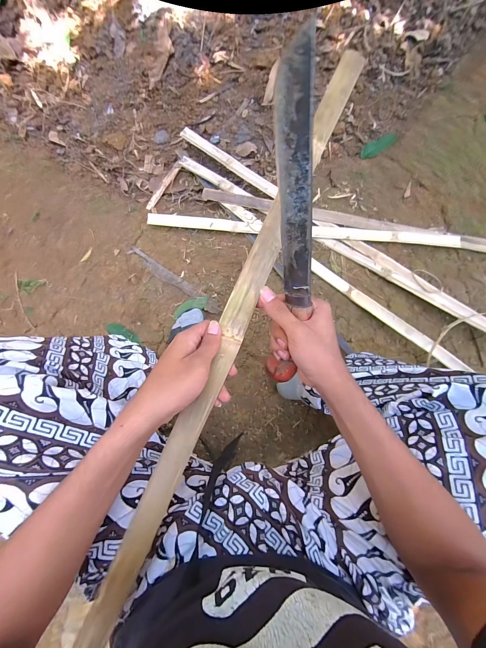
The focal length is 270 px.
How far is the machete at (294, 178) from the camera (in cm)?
29.4
